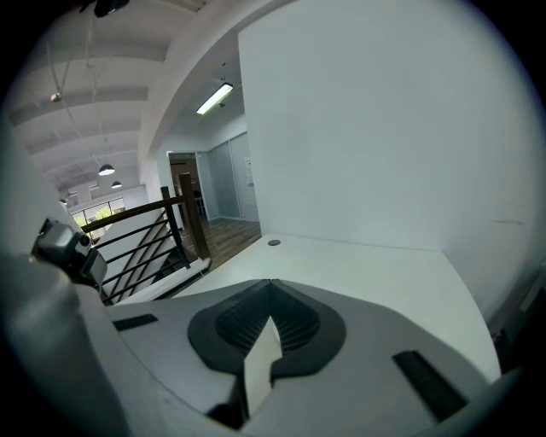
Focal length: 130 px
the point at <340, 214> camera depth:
18.8 in
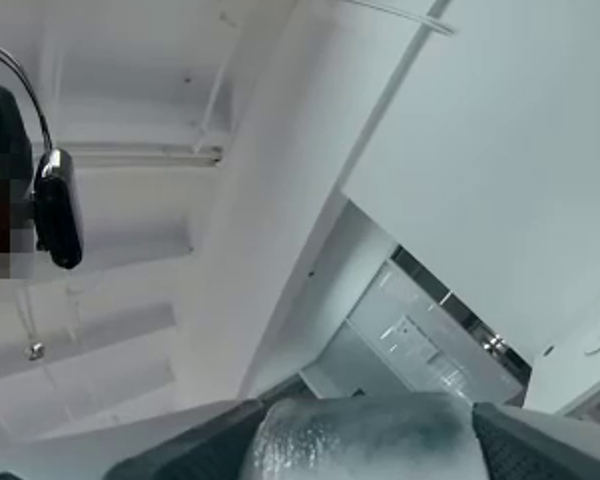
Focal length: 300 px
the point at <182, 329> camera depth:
168.4 in
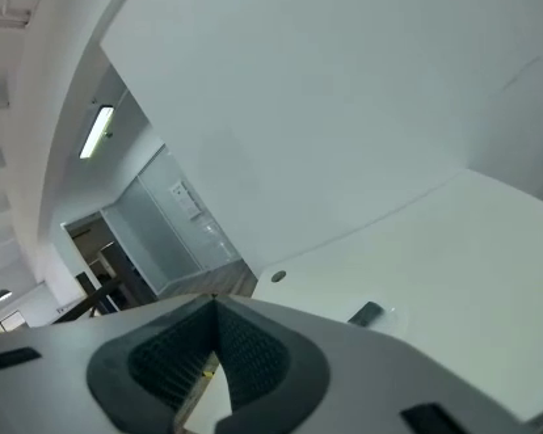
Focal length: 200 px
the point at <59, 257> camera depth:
93.1 in
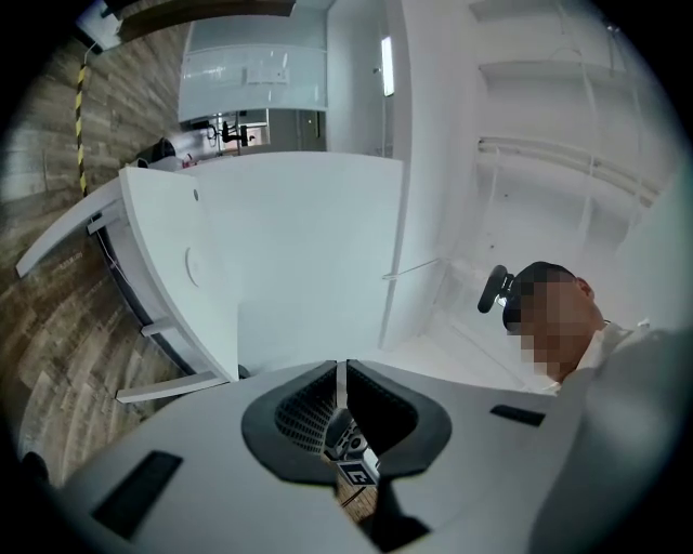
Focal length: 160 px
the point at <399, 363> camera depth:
87.1 in
